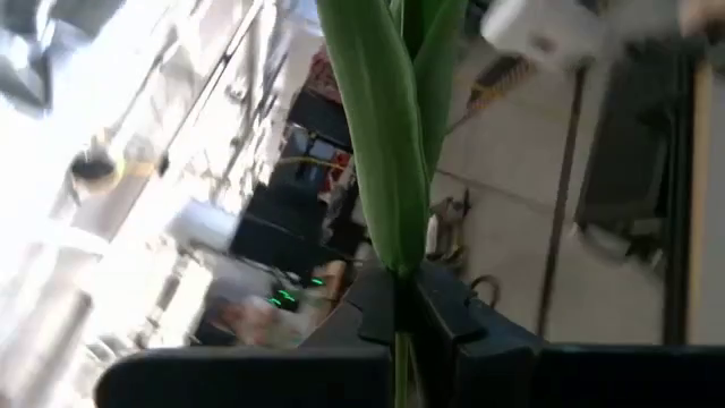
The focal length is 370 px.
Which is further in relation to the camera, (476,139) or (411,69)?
(476,139)

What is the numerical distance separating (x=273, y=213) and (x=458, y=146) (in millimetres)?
1898

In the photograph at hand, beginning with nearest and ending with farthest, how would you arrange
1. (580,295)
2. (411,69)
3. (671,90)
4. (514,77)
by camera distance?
(411,69) < (671,90) < (580,295) < (514,77)

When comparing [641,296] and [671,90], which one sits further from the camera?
[641,296]

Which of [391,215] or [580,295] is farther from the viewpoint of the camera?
[580,295]

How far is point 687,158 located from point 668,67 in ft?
0.659

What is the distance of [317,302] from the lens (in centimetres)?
273.4

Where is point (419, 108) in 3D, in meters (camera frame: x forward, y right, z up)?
(0.089, 0.013, 0.024)

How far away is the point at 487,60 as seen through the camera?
148.80 inches

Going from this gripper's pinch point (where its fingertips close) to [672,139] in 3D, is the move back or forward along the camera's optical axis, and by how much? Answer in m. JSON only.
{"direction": "forward", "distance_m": 0.467}

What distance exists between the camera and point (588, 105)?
6.954ft

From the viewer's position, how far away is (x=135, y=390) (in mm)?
35

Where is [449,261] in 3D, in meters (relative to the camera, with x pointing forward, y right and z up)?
(2.857, 0.650, -0.416)

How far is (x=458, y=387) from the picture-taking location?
0.197ft

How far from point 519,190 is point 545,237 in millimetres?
482

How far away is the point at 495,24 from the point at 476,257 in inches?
59.85

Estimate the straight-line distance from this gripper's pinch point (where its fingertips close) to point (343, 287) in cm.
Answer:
266.5

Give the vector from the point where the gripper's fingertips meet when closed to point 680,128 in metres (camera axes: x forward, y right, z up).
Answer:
(0.462, 0.486, 0.144)

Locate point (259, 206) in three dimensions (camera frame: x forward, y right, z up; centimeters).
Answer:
(315.1, -90.6, 0.7)

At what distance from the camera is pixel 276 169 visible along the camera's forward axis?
265.2cm

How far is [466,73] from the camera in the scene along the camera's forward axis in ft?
13.924

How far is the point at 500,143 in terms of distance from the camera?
290.4 centimetres

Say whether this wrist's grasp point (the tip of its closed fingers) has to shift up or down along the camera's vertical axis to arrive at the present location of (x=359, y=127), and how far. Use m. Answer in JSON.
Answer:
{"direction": "up", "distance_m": 0.038}

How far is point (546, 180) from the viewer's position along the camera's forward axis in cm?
219.9

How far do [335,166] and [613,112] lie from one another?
194.8cm

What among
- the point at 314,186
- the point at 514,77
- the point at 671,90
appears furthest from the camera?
the point at 514,77

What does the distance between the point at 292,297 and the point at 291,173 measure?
3.710 feet
